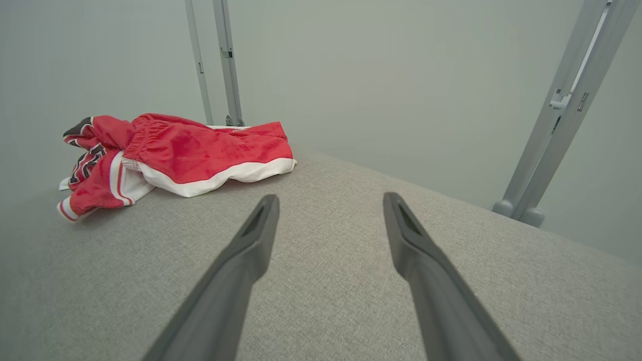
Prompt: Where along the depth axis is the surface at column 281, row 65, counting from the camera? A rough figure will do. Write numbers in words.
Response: eight hundred sixty-four millimetres

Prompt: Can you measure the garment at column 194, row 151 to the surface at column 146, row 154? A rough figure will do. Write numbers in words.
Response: eighty-one millimetres

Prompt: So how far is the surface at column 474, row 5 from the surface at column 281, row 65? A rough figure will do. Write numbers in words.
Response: five hundred sixty-four millimetres

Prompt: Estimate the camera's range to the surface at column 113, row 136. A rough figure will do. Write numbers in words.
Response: three hundred fifty millimetres

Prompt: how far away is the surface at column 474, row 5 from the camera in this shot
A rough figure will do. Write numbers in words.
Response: five hundred twelve millimetres

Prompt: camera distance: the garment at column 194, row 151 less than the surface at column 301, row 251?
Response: no

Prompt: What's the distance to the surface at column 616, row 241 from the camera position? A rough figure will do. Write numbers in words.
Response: five hundred sixteen millimetres

